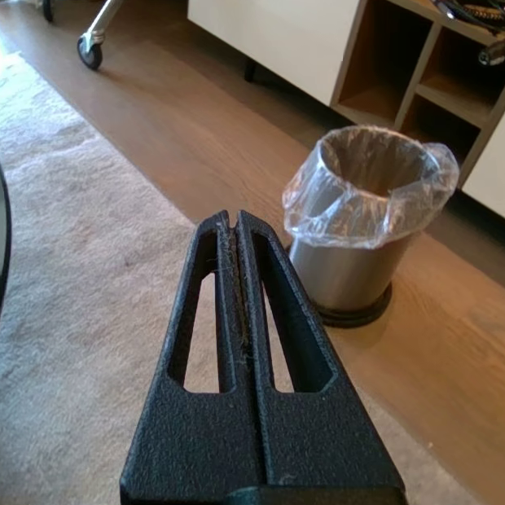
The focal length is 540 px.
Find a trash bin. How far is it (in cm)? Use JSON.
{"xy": [340, 191], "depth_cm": 79.4}
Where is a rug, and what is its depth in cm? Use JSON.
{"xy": [25, 472], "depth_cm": 78.6}
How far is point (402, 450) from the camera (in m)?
0.84
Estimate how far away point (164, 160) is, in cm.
130.4
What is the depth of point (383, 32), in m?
1.20
